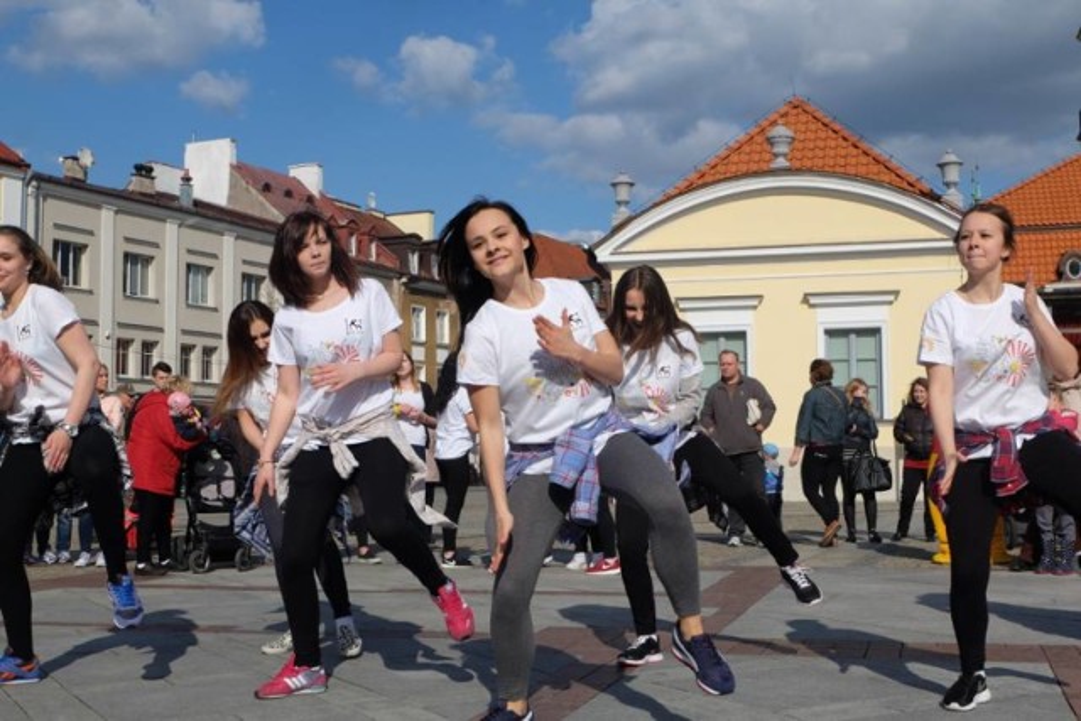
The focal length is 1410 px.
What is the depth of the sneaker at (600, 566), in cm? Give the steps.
Opposite edges: (585, 570), (620, 569)
Physical span parallel to the image plane ≈ 29.6 cm
Span in pixels = √((620 − 585)² + (570 − 569)²) = 35 px
Depth = focal length × physical span ÷ span in pixels = 1410 × 29.6 ÷ 35 = 1192.5 cm
